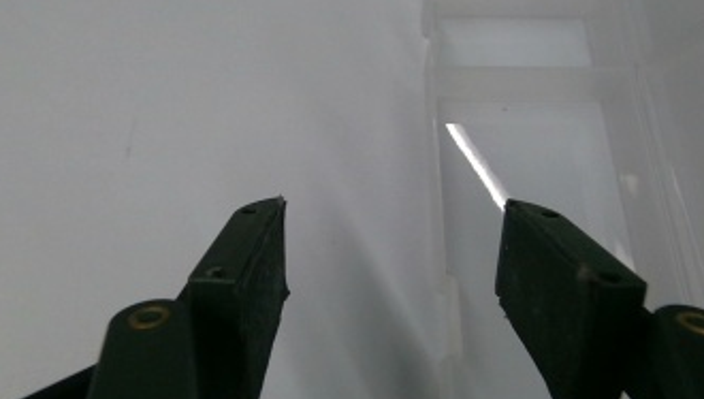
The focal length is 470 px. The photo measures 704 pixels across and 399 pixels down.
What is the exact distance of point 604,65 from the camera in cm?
18.4

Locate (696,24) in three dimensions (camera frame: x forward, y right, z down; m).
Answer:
(0.179, 0.133, -0.068)

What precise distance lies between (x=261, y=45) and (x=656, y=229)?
0.534 feet

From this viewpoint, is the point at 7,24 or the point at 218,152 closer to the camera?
the point at 218,152

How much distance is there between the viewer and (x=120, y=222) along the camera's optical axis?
0.16 meters

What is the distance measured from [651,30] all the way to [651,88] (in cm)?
2.8

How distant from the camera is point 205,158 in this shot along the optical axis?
0.565 ft

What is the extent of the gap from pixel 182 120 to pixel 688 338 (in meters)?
0.17

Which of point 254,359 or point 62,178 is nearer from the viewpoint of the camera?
point 254,359

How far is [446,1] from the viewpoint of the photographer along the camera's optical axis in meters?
0.20

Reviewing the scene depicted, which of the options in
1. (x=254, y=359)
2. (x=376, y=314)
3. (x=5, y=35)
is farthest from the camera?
(x=5, y=35)

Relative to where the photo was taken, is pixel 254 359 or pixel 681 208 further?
pixel 681 208

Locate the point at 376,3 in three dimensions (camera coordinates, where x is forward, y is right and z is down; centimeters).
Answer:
(19.8, 1.0, -8.4)

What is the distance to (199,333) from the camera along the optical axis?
0.07 metres

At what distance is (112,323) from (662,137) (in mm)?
188

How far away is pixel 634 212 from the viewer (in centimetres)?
16.2

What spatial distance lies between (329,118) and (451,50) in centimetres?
5.8

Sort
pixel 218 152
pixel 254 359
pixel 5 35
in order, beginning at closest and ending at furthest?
pixel 254 359, pixel 218 152, pixel 5 35

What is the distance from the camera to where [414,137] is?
17.4cm

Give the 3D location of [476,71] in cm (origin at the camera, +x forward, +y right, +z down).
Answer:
(18.2, 4.9, -5.0)

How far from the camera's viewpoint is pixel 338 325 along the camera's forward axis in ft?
0.49

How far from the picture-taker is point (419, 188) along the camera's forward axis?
0.17 meters

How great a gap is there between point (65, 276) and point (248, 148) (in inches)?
3.02
